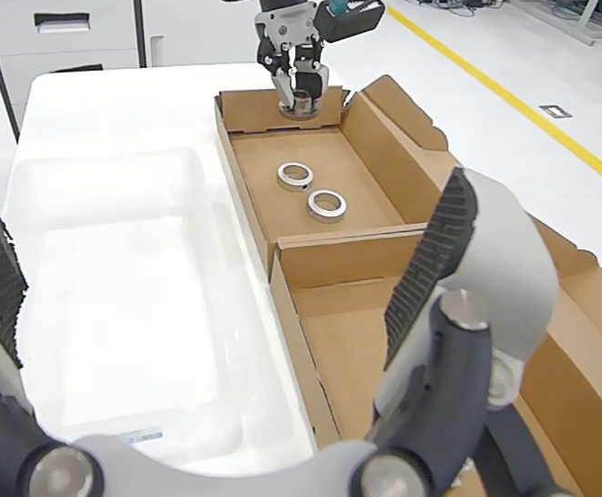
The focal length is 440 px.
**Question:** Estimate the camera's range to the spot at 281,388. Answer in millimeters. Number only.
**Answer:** 421

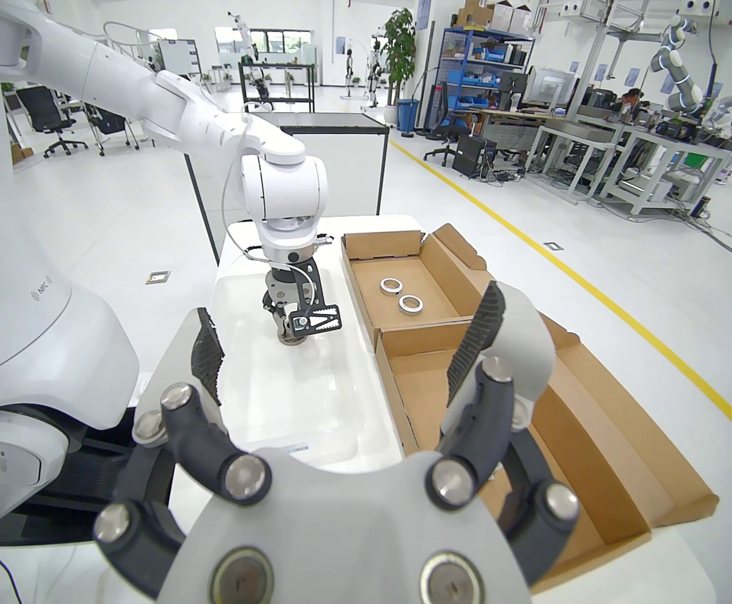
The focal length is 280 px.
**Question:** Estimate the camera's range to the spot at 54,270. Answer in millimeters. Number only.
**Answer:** 350

